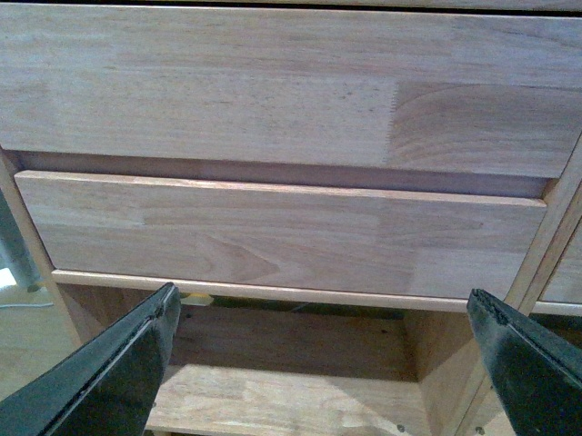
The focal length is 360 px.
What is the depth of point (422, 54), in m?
0.29
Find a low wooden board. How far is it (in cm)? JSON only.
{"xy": [274, 400], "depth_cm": 68.4}
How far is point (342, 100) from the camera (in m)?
0.31
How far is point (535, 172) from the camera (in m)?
0.33
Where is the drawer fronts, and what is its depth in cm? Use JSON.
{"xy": [283, 232], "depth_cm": 39.0}
